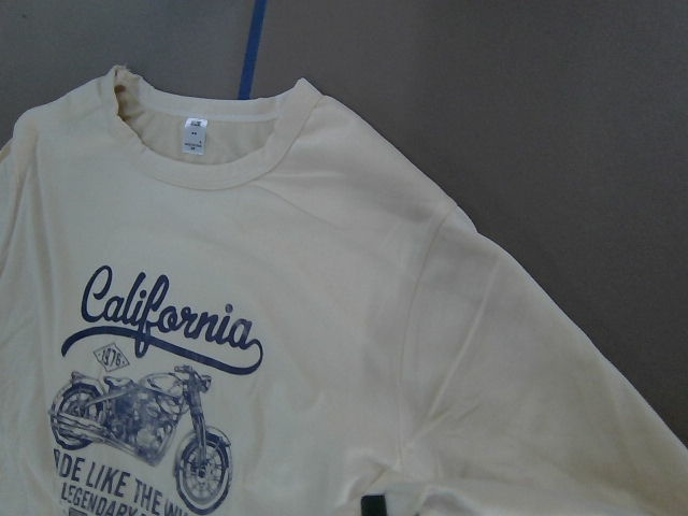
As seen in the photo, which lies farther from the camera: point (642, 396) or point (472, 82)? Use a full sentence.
In terms of distance to the camera, between point (642, 396) and point (472, 82) the larger belongs to point (472, 82).

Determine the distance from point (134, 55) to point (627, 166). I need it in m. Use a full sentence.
Measured point to point, point (134, 55) and point (627, 166) are 0.37 m apart.

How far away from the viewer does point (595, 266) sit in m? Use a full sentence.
The distance from the camera to point (595, 266) is 0.25 m.

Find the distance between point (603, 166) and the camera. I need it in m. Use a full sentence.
The distance from the camera to point (603, 166) is 0.26 m.

